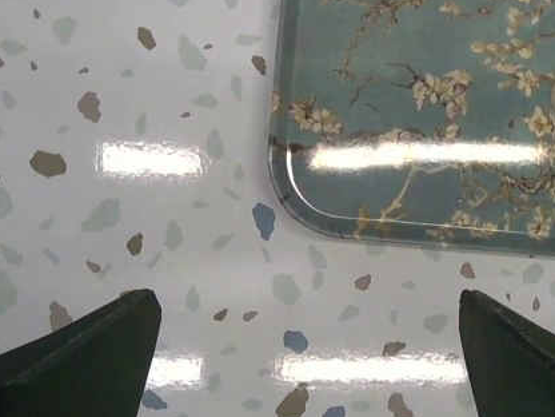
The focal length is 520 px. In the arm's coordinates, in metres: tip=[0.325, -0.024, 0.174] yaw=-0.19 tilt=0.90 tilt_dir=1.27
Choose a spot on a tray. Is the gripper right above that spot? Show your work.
Tray: at (431, 28)
Spot straight below the gripper: (280, 267)
Error right in the picture ≈ 0.090 m
Error up in the picture ≈ 0.144 m
Picture right, in the arm's axes = (cos(yaw), sin(yaw)) = (cos(-0.19), sin(-0.19)) = (0.982, -0.189)
Picture up, in the arm's axes = (-sin(yaw), cos(yaw)) = (0.189, 0.982)
Move = error right × picture right + error up × picture up = 0.090 × (0.982, -0.189) + 0.144 × (0.189, 0.982) = (0.116, 0.124) m
New position = tip + move = (0.325, -0.024) + (0.116, 0.124) = (0.441, 0.100) m
Distance to move = √(0.116² + 0.124²) = 0.170 m
Lined up (within 0.02 m)? 0.170 ≥ 0.02, so no
